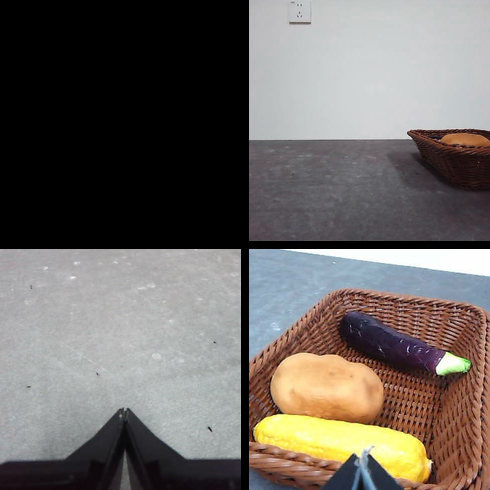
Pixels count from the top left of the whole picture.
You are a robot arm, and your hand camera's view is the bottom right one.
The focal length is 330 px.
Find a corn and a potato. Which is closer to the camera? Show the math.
Corn: at (341, 444), depth ≈ 22.0 cm
Potato: at (328, 387), depth ≈ 24.5 cm
Depths: 22.0 < 24.5
Answer: corn
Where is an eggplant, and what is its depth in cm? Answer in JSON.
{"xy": [400, 344], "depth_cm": 33.5}
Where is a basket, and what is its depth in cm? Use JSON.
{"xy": [467, 406], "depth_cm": 24.9}
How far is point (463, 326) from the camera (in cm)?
38.0
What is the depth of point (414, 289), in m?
0.602
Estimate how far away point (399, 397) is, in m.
0.329
